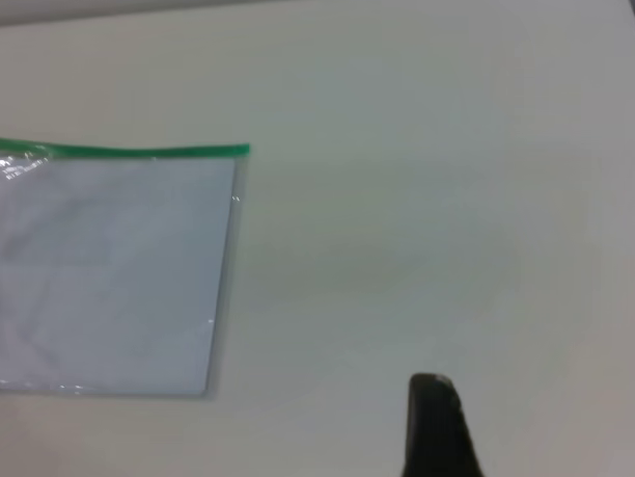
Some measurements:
The bag near 109,270 is how far from the camera, in inches?

20.8 inches

camera to the surface at 285,252 longer than camera to the surface at 283,25? Yes or no?

no

Estimate depth: the surface at 199,440. In inches, please.

18.0 inches

How far into the scene is the surface at 596,249, counting from the camera, in inches?

19.7 inches

How far does the surface at 481,34 lie from the point of view of this shot, in inches?

24.3 inches

